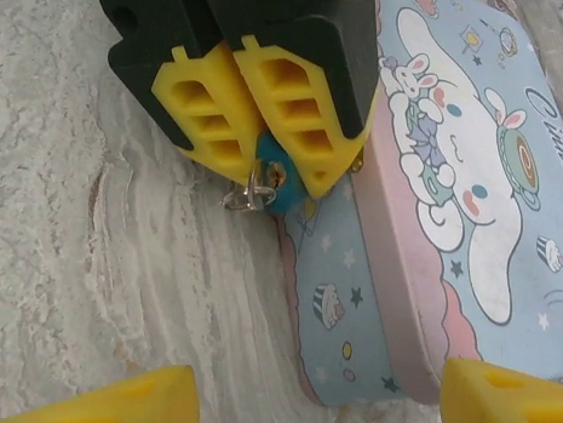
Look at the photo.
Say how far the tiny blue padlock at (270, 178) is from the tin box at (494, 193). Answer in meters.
0.087 m

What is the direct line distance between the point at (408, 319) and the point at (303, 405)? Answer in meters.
0.072 m

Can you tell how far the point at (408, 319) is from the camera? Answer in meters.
0.138 m

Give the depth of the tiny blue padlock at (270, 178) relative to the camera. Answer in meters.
0.146 m

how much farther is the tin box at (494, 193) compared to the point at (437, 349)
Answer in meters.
0.037 m

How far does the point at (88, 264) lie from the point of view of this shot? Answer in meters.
0.170 m

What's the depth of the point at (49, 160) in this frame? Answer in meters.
0.177 m

